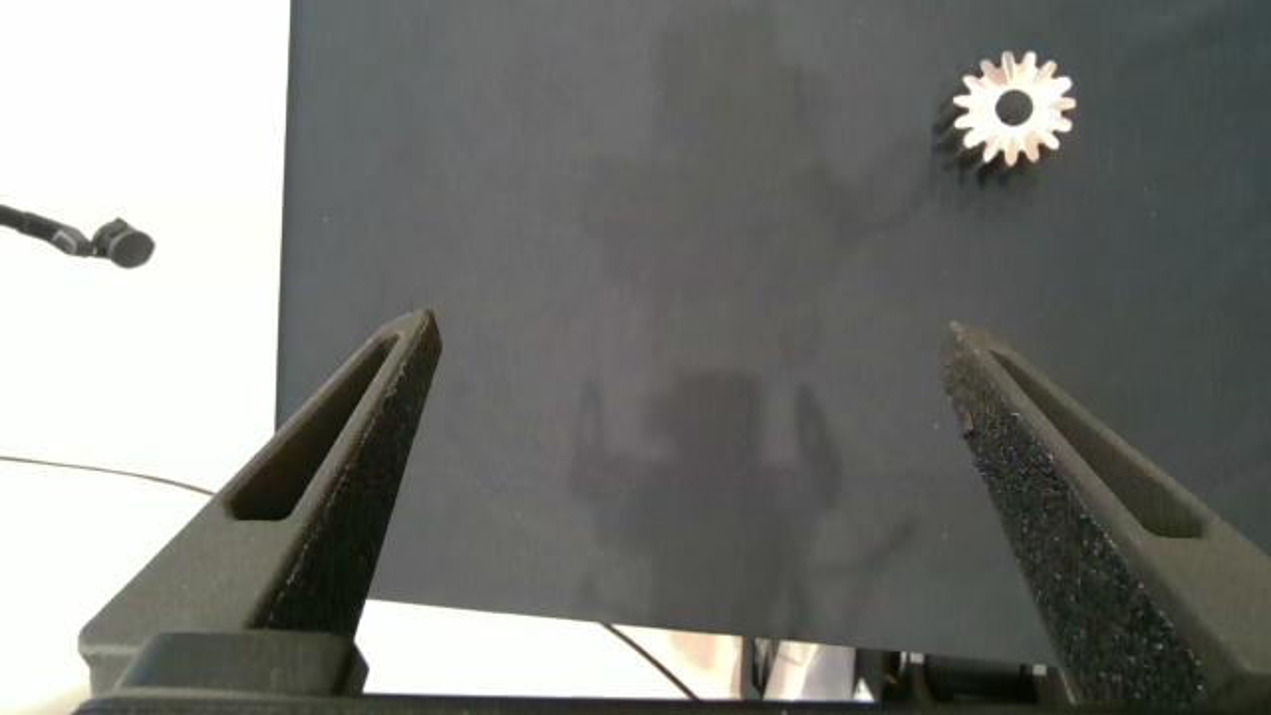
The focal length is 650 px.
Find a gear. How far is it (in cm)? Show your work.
Pixel: (1013, 120)
Opposite edges: (960, 109), (1071, 109)
Size in the image = 1071 − 960 = 111 px
Physical size ≈ 4.8 cm
Depth = focal length × physical size ÷ size in the image = 650 × 4.8 ÷ 111 = 28.1 cm
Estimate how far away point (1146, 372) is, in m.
0.305
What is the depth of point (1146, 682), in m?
0.072
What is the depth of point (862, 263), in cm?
32.2
